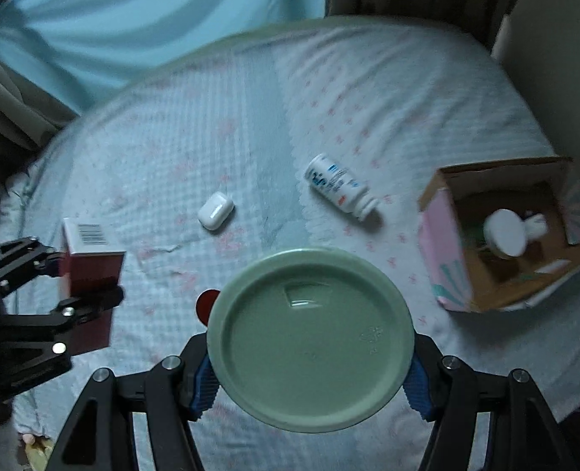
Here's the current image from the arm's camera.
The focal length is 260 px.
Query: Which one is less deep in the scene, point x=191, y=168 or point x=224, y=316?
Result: point x=224, y=316
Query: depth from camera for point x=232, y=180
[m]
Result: 0.404 m
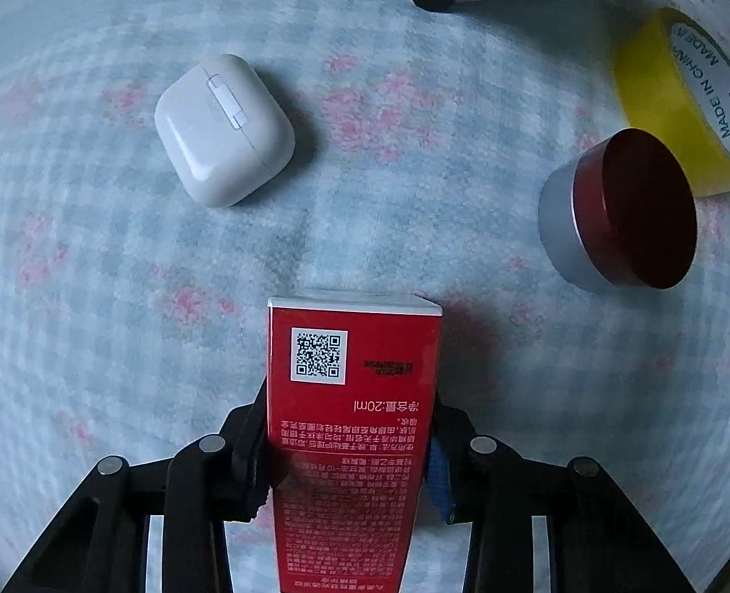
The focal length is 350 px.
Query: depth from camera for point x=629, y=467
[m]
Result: 0.116 m
